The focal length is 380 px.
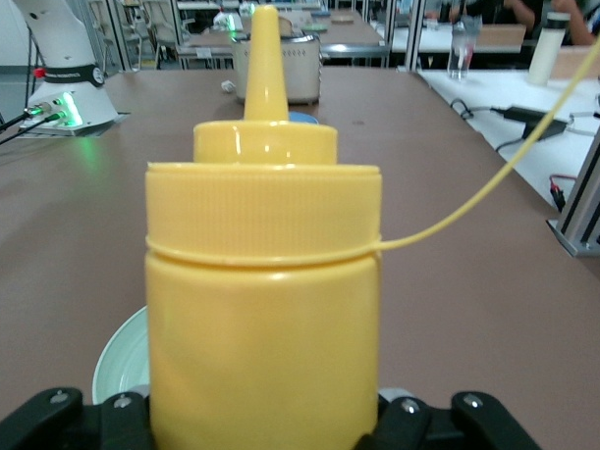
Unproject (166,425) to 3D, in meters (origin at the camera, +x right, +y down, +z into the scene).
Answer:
(-0.032, 0.047, 0.089)

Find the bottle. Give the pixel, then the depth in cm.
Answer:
(264, 284), 7.4 cm

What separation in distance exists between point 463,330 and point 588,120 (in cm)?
94.2

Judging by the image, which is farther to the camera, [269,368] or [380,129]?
[380,129]

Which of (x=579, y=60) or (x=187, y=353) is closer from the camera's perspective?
(x=187, y=353)

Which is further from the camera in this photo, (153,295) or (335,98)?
(335,98)

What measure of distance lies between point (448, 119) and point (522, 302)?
0.699m

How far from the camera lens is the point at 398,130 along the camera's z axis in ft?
3.087

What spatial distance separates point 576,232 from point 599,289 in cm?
9.3

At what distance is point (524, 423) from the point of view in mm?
326

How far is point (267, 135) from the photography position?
0.085m

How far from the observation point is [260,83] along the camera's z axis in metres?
0.092

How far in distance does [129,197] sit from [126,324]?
0.341 m

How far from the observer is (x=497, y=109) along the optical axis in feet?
3.456

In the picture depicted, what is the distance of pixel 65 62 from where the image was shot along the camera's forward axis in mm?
892

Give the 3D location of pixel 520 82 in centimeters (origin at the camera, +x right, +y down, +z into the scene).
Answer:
(81.1, -52.3, 138.1)

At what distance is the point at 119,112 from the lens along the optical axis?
108.8 cm

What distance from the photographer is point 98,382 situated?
1.105 ft
